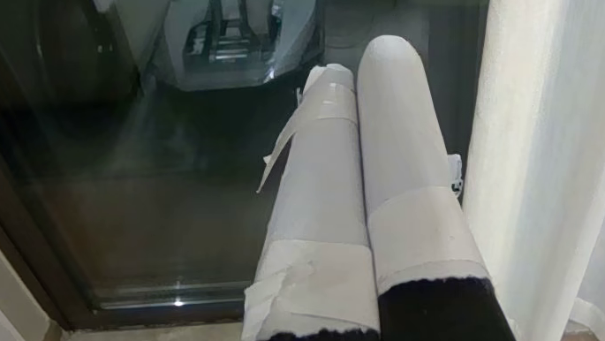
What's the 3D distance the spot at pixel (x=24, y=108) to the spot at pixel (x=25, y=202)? The distance is about 22.6 centimetres.
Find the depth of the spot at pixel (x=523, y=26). That's 67.5 centimetres.
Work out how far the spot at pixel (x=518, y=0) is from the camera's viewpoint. 64.8 centimetres.
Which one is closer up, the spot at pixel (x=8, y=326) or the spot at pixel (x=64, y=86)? The spot at pixel (x=64, y=86), I think.
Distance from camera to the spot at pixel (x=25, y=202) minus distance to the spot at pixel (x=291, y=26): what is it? The spot at pixel (x=25, y=202) sits 24.6 centimetres further back.
